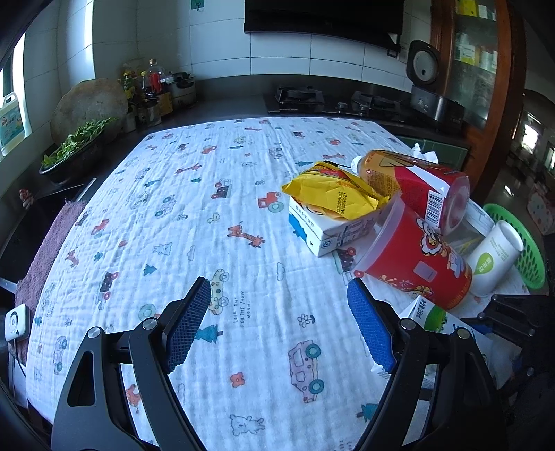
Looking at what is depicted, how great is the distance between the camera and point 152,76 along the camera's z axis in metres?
0.605

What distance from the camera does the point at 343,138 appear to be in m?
0.493

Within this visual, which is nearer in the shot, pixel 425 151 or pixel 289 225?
pixel 289 225

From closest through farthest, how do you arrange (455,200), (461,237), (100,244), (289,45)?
(455,200)
(461,237)
(100,244)
(289,45)

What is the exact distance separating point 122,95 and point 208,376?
853mm

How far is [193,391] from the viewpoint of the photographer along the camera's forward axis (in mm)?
123

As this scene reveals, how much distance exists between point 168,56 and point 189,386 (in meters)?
1.338

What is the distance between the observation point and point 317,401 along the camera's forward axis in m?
0.122

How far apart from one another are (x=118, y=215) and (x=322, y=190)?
31.6 centimetres

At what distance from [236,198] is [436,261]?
26.1 cm

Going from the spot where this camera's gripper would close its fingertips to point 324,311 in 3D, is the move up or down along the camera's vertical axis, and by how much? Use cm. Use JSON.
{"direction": "down", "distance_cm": 4.5}

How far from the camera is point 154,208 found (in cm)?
29.0

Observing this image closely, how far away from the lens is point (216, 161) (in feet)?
1.279

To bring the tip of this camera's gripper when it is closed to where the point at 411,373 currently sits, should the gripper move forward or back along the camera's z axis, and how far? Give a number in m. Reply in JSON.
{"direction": "back", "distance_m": 0.085}

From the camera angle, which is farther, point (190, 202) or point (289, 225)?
point (190, 202)

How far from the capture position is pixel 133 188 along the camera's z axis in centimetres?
33.5

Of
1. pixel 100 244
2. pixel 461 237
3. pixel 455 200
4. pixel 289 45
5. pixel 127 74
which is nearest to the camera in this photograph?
pixel 455 200

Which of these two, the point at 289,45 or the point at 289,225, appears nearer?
the point at 289,225

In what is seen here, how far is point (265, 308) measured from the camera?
185mm

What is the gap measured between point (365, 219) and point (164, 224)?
25.4 centimetres

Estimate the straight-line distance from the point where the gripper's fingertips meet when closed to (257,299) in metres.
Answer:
0.074

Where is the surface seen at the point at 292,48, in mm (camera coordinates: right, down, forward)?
(69, -949, 864)

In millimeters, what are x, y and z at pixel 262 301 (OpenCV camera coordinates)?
(-16, 72, 190)

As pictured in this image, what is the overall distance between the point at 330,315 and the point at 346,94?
4.188 feet

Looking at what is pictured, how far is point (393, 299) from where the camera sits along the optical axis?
0.612ft

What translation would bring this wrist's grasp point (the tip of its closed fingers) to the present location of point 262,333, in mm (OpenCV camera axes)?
(-14, 59, 37)

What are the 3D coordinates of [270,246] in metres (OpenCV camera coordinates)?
(-0.010, 0.025, 0.239)
